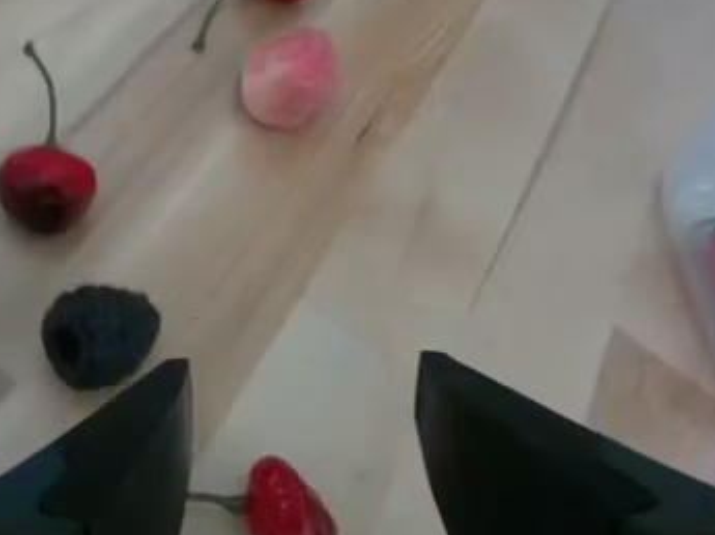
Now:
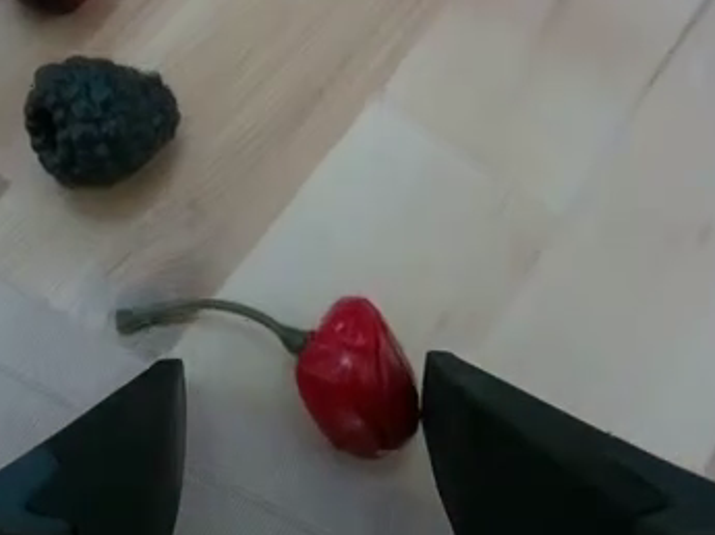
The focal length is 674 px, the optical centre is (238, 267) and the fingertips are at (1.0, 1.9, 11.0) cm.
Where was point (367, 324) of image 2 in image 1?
[287, 475]
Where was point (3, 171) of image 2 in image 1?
[11, 371]
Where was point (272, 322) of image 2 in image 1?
[218, 497]
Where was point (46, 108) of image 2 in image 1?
[74, 334]
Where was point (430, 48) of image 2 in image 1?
[335, 261]
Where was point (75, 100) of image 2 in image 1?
[98, 327]
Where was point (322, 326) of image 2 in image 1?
[252, 481]
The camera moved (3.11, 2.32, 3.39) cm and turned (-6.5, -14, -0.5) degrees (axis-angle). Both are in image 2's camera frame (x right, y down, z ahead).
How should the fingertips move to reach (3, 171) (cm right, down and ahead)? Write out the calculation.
In image 1: (11, 371)
Lens distortion: small
Corrected for the turn = (11, 371) rotated by (6.5, 14, 0.5) degrees = (185, 289)
Parallax in x = 185 - 3 = 182 px
Pixels from centre = 185 - 238 = -53 px
Depth = (focal length * move right - pixels from centre * move ahead) / parallax = (674 * 3.11 - (-53) * 3.39) / 182 = (2096.14 - (-179.67)) / 182 = 2275.81 / 182 = 12.5 cm
Right of the camera = (x - centre x) * depth / focal length = (3 - 238) * 12.5 / 674 = -4.4 cm
Down from the camera = (y - centre y) * depth / focal length = (171 - 267) * 12.5 / 674 = -1.8 cm
Offset = (right, down, depth) - fingertips = (-4.4, -1.8, 12.5) - (1.0, 1.9, 11.0) = (-5.4, -3.7, 1.5) cm
Is that point where the fingertips would close? no
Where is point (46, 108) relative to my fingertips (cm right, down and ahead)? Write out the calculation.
In image 1: (74, 334)
Lens distortion: small
Corrected for the turn = (74, 334) rotated by (6.5, 14, 0.5) degrees = (242, 255)
Parallax in x = 242 - 46 = 196 px
Pixels from centre = 242 - 238 = 4 px
Depth = (focal length * move right - pixels from centre * move ahead) / parallax = (674 * 3.11 - 4 * 3.39) / 196 = (2096.14 - 13.56) / 196 = 2082.58 / 196 = 10.6 cm
Right of the camera = (x - centre x) * depth / focal length = (46 - 238) * 10.6 / 674 = -3.0 cm
Down from the camera = (y - centre y) * depth / focal length = (108 - 267) * 10.6 / 674 = -2.5 cm
Offset = (right, down, depth) - fingertips = (-3.0, -2.5, 10.6) - (1.0, 1.9, 11.0) = (-4.0, -4.4, -0.4) cm
Is that point where the fingertips would close? no
